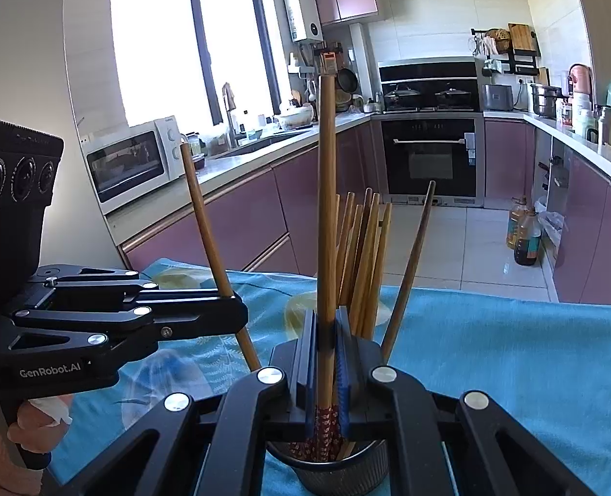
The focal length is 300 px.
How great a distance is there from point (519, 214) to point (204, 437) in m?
1.910

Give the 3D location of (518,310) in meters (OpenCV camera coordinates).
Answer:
(0.249, 0.075, 0.280)

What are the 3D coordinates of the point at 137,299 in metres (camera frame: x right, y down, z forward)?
(-0.080, 0.024, 0.124)

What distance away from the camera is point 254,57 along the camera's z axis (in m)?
2.032

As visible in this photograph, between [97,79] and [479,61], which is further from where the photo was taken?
[479,61]

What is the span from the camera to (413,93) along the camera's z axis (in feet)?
6.953

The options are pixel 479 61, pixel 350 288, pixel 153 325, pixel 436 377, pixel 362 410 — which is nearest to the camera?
pixel 362 410

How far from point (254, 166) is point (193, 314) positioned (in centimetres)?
107.4

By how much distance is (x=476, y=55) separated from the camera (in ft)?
6.190

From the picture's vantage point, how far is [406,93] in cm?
212.9

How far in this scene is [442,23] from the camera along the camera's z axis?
189.5 cm

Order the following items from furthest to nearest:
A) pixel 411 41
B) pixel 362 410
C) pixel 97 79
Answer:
pixel 411 41, pixel 97 79, pixel 362 410

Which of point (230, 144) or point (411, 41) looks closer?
point (230, 144)

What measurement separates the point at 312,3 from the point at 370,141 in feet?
4.725

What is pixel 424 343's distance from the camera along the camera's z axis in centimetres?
29.7

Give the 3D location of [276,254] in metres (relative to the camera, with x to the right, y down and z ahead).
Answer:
(-0.128, 0.027, 1.299)

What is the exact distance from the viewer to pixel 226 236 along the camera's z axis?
40.72 inches

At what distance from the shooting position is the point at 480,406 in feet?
0.195

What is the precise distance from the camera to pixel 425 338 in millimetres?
302

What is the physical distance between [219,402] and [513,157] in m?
2.445

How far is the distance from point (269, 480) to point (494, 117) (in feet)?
7.787

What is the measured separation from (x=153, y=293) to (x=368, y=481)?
193mm

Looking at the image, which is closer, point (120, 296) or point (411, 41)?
point (120, 296)
